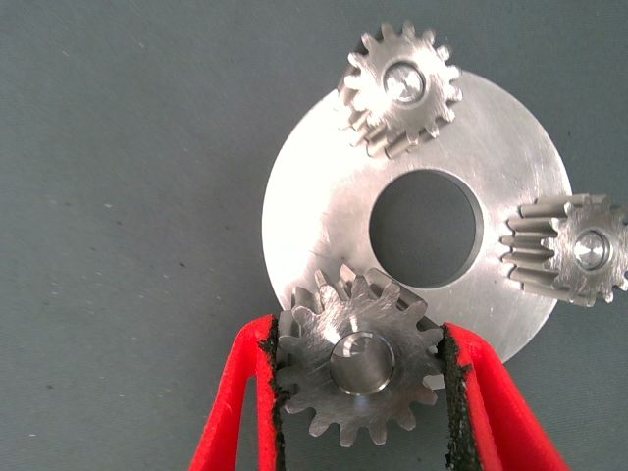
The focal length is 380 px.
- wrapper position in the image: no wrapper in this image
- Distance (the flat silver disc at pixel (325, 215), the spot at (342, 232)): 1.0 centimeters
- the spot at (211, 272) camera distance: 15.4 centimeters
